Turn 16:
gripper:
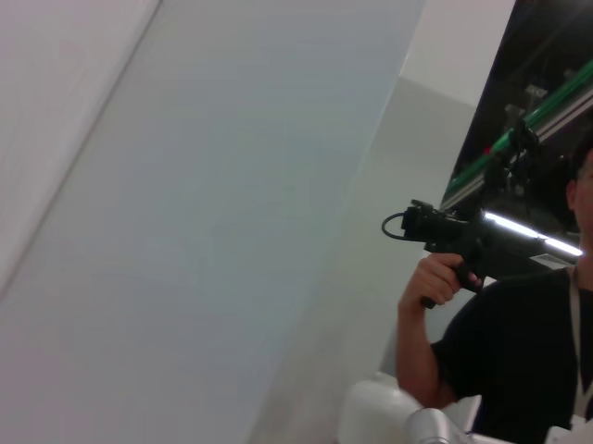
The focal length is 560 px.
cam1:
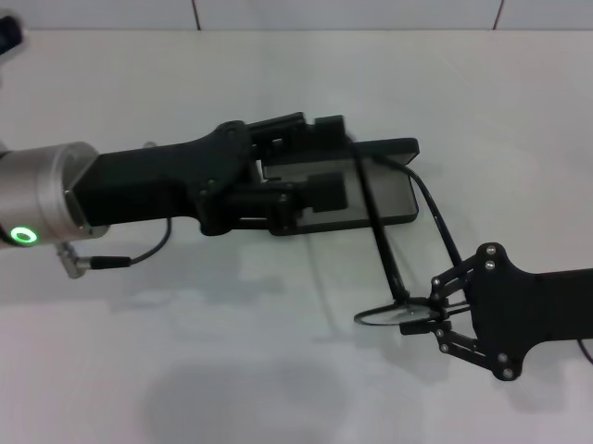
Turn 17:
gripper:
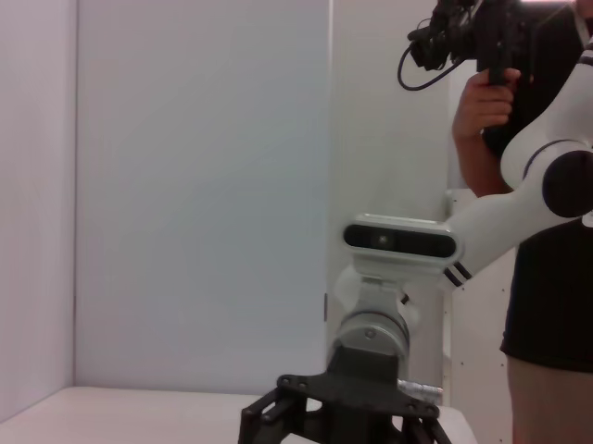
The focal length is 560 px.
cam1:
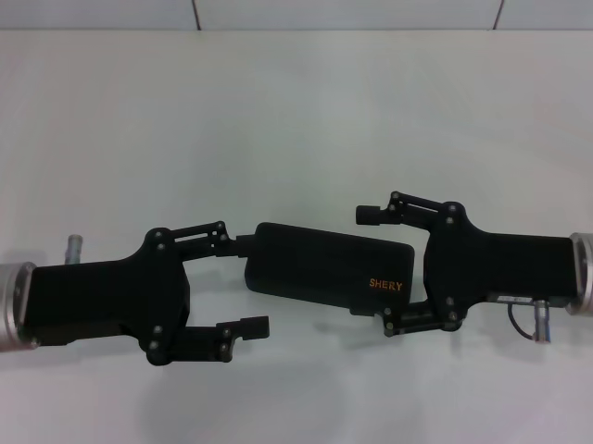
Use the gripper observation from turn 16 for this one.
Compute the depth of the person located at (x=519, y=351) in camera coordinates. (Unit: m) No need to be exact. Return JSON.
{"estimate_m": 0.88}
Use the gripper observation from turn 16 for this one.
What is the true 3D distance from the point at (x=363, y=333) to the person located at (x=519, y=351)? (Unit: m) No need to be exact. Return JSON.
{"estimate_m": 0.49}
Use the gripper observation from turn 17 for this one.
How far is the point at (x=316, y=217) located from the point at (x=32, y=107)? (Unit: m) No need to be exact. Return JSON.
{"estimate_m": 0.41}
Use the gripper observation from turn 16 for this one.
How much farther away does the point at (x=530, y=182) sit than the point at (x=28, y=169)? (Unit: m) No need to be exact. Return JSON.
{"estimate_m": 0.31}
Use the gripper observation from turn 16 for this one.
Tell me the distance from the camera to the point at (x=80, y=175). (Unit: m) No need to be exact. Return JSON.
{"estimate_m": 0.77}
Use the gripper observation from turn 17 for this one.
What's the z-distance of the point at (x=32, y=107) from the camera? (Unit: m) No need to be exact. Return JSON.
{"estimate_m": 0.73}
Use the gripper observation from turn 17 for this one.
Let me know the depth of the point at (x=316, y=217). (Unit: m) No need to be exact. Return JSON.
{"estimate_m": 0.82}
